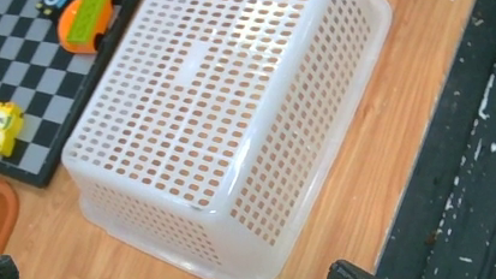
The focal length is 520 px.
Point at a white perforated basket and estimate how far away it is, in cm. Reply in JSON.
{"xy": [210, 129], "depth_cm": 46.4}
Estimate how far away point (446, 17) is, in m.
0.514
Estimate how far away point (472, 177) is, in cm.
45.3
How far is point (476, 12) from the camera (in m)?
0.504
